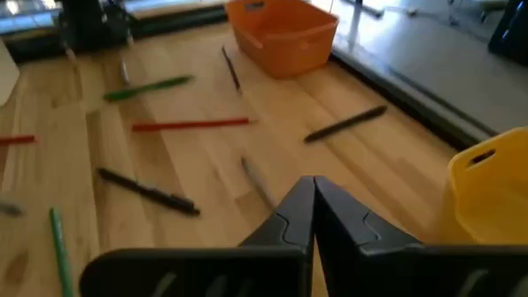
Q1. Measuring distance in pixels from the image's bottom edge, which of the red pencil at (138, 128) or the green pencil at (64, 269) is farther?
A. the red pencil B. the green pencil
A1. A

Q2. Is the horizontal gap from the red pencil at (138, 128) to the left edge bigger than half the image width?
A. yes B. no
A2. B

Q3. Judged from the camera's view, is the sentence 'the red pencil at (138, 128) is not on the gripper's left' true or false?
A. false B. true
A3. A

Q4. If the gripper closed right now aiming at the green pencil at (64, 269), on which side of the green pencil at (64, 269), from the camera's view, would the gripper close, left or right?
A. right B. left
A4. A

Q5. Sliding the green pencil at (64, 269) straight sideways out of the frame, which way is the shorter trip, right or left?
A. right B. left
A5. B

